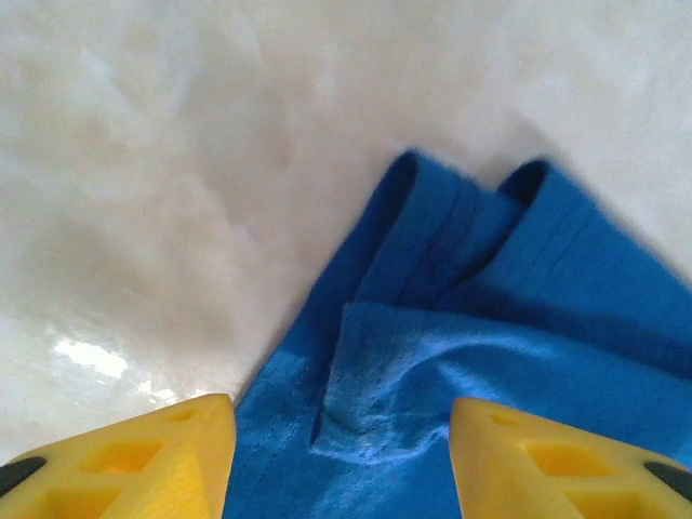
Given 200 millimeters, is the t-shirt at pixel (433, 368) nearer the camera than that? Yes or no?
Yes
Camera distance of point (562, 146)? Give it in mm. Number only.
118
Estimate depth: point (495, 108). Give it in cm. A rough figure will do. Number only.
11
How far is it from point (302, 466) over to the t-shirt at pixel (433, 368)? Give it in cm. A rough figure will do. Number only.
5
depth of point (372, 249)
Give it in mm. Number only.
111
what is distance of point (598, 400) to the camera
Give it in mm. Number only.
131
